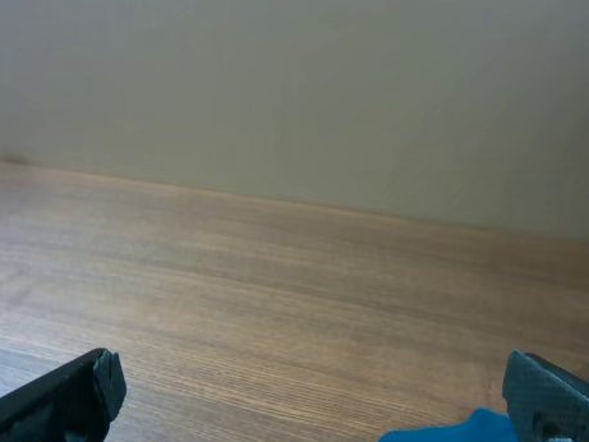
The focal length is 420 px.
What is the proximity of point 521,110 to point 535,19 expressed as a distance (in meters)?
0.104

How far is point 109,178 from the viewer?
0.717 m

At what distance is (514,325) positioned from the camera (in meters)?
0.397

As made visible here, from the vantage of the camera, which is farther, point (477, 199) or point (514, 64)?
point (477, 199)

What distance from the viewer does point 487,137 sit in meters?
0.530

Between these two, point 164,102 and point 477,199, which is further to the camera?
point 164,102

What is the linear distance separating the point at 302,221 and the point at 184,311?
0.231m

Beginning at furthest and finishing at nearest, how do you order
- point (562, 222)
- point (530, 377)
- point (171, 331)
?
point (562, 222) > point (171, 331) > point (530, 377)

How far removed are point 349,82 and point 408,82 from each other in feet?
0.251

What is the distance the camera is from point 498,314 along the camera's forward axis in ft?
1.346

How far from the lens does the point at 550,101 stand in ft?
1.613

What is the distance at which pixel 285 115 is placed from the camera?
591 mm

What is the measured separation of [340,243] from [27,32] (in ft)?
1.879

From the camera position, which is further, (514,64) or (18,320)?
(514,64)

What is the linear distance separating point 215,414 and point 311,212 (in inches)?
14.03

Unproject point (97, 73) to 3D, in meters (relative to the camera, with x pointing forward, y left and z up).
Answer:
(0.642, 0.299, 0.225)

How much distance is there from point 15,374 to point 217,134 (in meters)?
0.405

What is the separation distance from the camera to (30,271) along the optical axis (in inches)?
18.06

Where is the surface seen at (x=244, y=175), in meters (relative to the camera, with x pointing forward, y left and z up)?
(0.652, 0.077, 0.071)

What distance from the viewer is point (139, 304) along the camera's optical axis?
0.413 meters

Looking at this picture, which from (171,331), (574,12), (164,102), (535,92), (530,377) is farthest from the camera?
(164,102)

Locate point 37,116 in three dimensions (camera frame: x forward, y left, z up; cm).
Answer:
(70.9, 42.9, 17.5)

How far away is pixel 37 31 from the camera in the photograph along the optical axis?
637 millimetres
